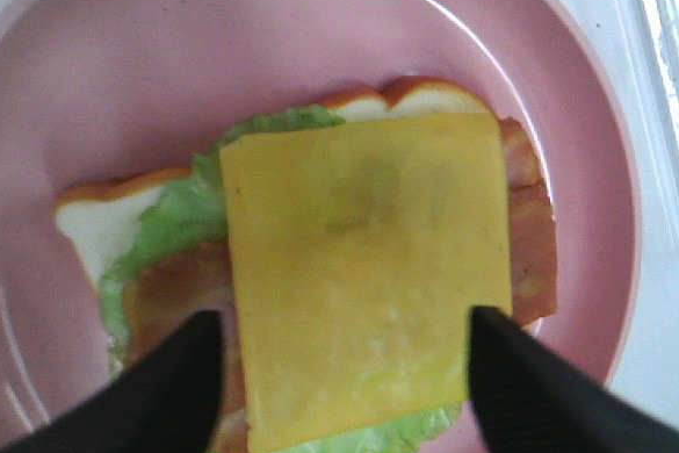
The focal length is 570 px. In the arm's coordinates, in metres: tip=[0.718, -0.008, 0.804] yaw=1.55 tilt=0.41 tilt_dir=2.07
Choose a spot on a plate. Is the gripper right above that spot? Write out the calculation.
Plate: at (149, 47)
Going straight down, the gripper lands at: (299, 300)
Offset right in the picture ≈ -0.033 m
Offset up in the picture ≈ 0.065 m
Picture right, in the arm's axes = (cos(yaw), sin(yaw)) = (cos(1.55), sin(1.55)) = (0.021, 1.000)
Picture up, in the arm's axes = (-sin(yaw), cos(yaw)) = (-1.000, 0.021)
Move = offset right × picture right + offset up × picture up = -0.033 × (0.021, 1.000) + 0.065 × (-1.000, 0.021) = (-0.066, -0.032) m
New position = tip + move = (0.718, -0.008) + (-0.066, -0.032) = (0.652, -0.040) m
Length of the move = √((-0.066)² + (-0.032)²) = 0.073 m
Lined up (within 0.02 m)? 0.073 ≥ 0.02, so no
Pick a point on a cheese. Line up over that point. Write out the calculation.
Cheese: at (370, 224)
Going straight down, the gripper lands at: (299, 300)
Offset right in the picture ≈ 0.020 m
Offset up in the picture ≈ 0.019 m
Picture right, in the arm's axes = (cos(yaw), sin(yaw)) = (cos(1.55), sin(1.55)) = (0.021, 1.000)
Picture up, in the arm's axes = (-sin(yaw), cos(yaw)) = (-1.000, 0.021)
Move = offset right × picture right + offset up × picture up = 0.020 × (0.021, 1.000) + 0.019 × (-1.000, 0.021) = (-0.019, 0.020) m
New position = tip + move = (0.718, -0.008) + (-0.019, 0.020) = (0.699, 0.012) m
Length of the move = √((-0.019)² + 0.020²) = 0.028 m
Lined up before moving (within 0.02 m)? 0.028 ≥ 0.02, so no
